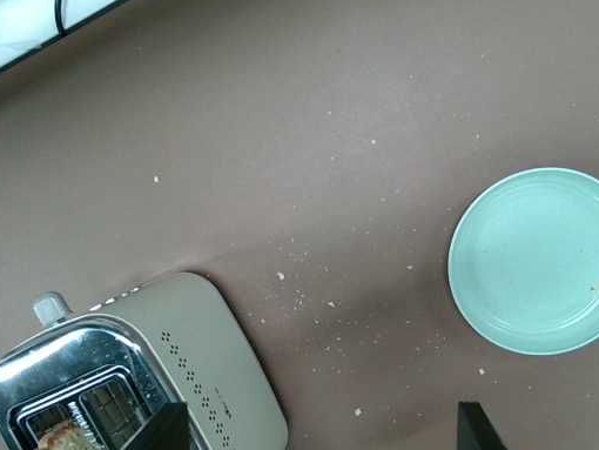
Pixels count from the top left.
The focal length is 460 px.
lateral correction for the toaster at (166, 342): Left
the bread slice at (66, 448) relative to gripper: Left: 21.9 centimetres; down: 12.1 centimetres; forward: 18.4 centimetres
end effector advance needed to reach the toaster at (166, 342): 20.8 centimetres
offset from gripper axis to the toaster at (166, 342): Left: 14.5 centimetres; down: 4.2 centimetres
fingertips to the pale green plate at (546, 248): Right: 21.6 centimetres; up: 2.4 centimetres; forward: 32.4 centimetres
